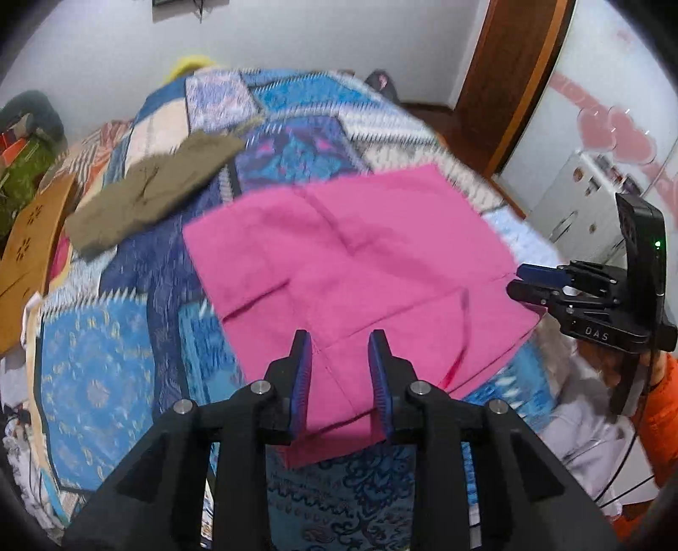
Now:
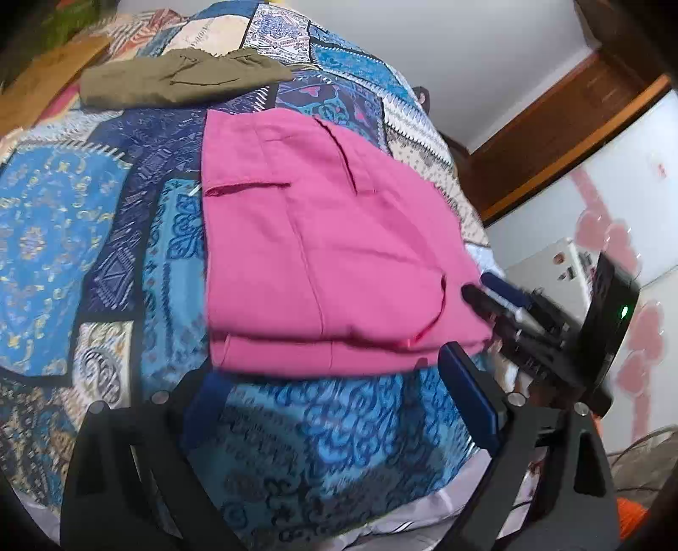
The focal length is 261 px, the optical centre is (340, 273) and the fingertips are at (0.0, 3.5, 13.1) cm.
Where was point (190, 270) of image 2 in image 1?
[221, 382]
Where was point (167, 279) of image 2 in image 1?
[208, 397]
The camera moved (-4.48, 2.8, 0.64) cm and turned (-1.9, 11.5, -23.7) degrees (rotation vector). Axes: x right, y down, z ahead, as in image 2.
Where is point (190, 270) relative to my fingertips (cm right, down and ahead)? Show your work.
Match in image 1: (221, 382)
Lens distortion: too large to triangulate
Estimated depth ≈ 12.1 cm
Right of the camera ≈ -7.9 cm
Down from the camera ≈ -0.2 cm
Offset = (right, down, depth) - fingertips = (-7.9, -0.2, 12.1) - (0.0, 3.5, 13.1) = (-7.9, -3.7, -1.0) cm
Between the fingers? no
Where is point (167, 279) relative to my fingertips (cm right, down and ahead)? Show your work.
Match in image 1: (208, 397)
Lens distortion: too large to triangulate
Estimated depth ≈ 11.6 cm
Right of the camera ≈ -9.1 cm
Down from the camera ≈ 0.3 cm
Offset = (right, down, depth) - fingertips = (-9.1, 0.3, 11.6) - (0.0, 3.5, 13.1) = (-9.1, -3.2, -1.5) cm
Between the fingers? no
